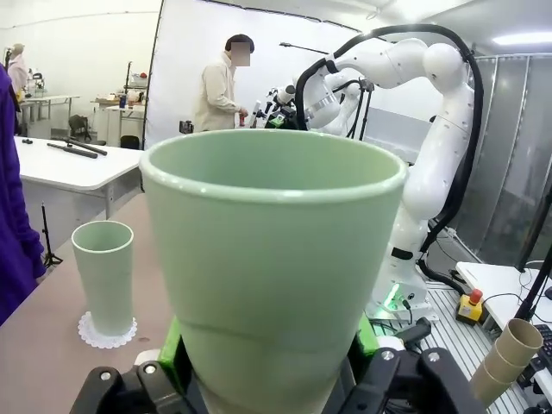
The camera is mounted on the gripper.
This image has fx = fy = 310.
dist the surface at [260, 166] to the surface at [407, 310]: 2.6 feet
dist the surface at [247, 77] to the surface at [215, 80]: 3.3 feet
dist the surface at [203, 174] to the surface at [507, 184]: 10.9 feet
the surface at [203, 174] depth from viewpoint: 0.4 feet
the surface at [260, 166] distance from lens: 0.4 feet
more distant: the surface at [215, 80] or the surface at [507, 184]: The surface at [507, 184]
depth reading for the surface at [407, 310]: 2.5 feet
